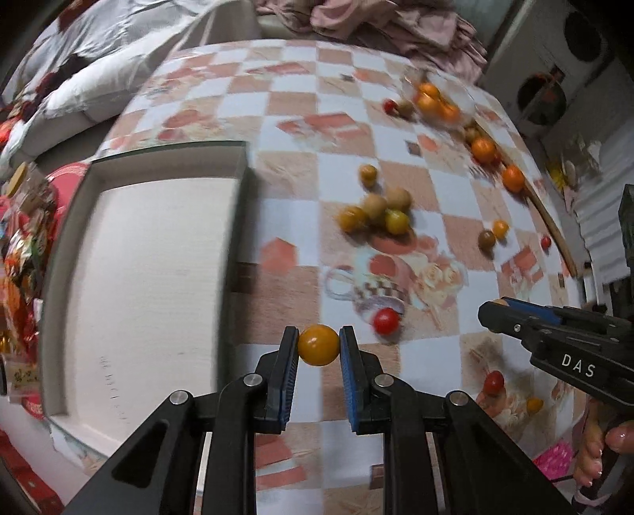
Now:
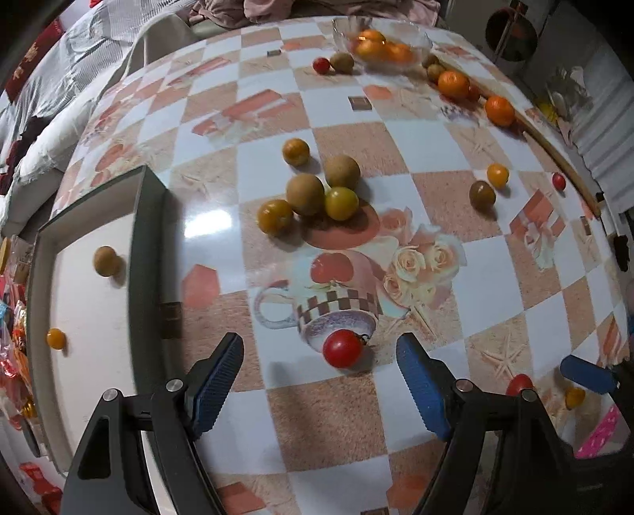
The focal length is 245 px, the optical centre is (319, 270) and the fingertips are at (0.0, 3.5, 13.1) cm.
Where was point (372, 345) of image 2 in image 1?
[402, 325]
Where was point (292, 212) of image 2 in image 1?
[364, 219]
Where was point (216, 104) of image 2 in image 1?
[298, 108]
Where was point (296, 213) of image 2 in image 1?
[366, 220]
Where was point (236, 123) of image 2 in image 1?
[317, 133]
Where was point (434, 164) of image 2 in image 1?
[458, 210]
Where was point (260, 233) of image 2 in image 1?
[333, 226]
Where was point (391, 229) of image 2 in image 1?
[424, 248]
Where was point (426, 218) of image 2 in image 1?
[447, 247]
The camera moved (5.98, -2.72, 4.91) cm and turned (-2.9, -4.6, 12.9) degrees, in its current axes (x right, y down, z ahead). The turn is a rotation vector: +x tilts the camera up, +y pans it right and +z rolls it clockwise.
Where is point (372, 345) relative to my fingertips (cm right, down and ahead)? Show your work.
In image 1: (402, 325)
Lens distortion: too large to triangulate
Depth ≈ 13.9 cm
Right of the camera ≈ 3.2 cm
Down from the camera ≈ 4.5 cm
From the fingertips = (right, down, depth) - fingertips = (3.2, 4.5, 13.9) - (0.0, 3.5, 13.1) = (3.2, 1.0, 0.8) cm
If I closed now, would that point be between the fingertips? maybe
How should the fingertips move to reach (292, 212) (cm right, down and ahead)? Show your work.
In image 1: (364, 219)
Lens distortion: small
With the camera's turn undone = (364, 219) rotated by (2.9, 4.6, -12.9) degrees = (371, 194)
Shift in x = 371 - 292 = 79 px
Pixels from centre = 371 - 319 = 52 px
Depth = (focal length × move right - pixels from centre × move ahead) / shift = (245 × 5.98 - 52 × 4.91) / 79 = (1465.1 - 255.32) / 79 = 1209.78 / 79 = 15.3 cm
Right of the camera = (x - centre x) × depth / focal length = (292 - 319) × 15.3 / 245 = -1.7 cm
Down from the camera = (y - centre y) × depth / focal length = (212 - 270) × 15.3 / 245 = -3.6 cm
From the fingertips = (right, down, depth) - fingertips = (-1.7, -3.6, 15.3) - (0.0, 3.5, 13.1) = (-1.7, -7.1, 2.2) cm
If I closed now, would that point be between the fingertips? no
